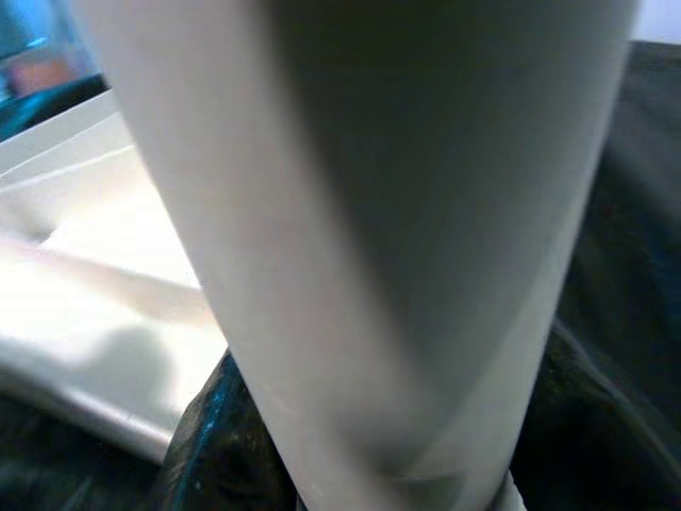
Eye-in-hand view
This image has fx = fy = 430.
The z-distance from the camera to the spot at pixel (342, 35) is 4.0 centimeters.
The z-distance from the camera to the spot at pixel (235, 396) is 6.2 centimeters.
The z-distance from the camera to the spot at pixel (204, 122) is 4.9 centimeters.
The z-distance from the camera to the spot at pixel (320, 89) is 4.3 centimeters.
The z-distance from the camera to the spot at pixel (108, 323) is 22.7 centimeters.
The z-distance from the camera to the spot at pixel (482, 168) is 4.9 centimeters.
